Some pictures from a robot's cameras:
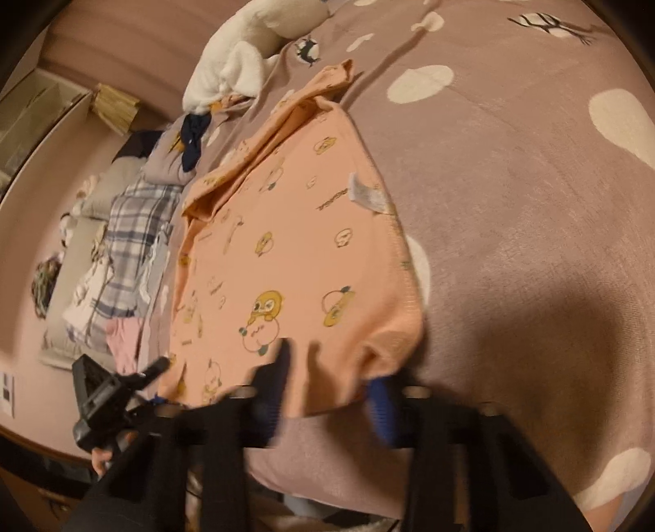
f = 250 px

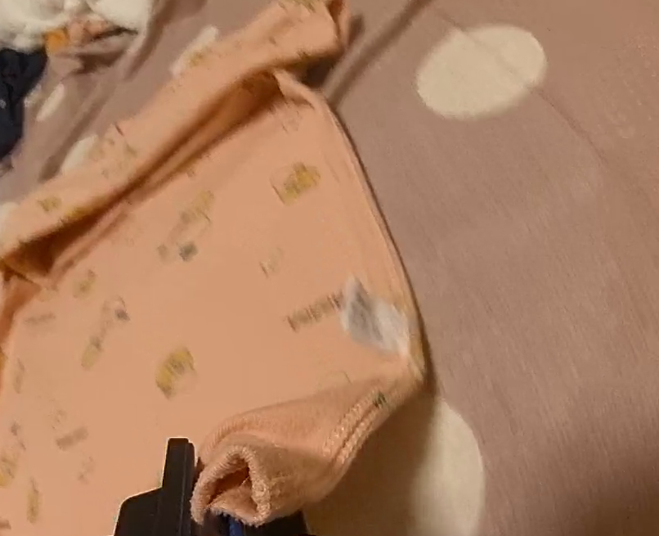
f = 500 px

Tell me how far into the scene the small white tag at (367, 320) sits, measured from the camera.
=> 17.5 cm, roughly.
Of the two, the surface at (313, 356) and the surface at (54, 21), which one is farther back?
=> I think the surface at (54, 21).
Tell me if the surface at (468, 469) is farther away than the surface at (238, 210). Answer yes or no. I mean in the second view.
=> no
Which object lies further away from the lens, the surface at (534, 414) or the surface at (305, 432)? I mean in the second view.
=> That would be the surface at (534, 414).
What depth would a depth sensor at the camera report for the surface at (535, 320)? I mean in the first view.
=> I'd estimate 6.8 cm.
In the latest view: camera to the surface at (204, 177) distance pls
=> 29.5 cm from the camera.
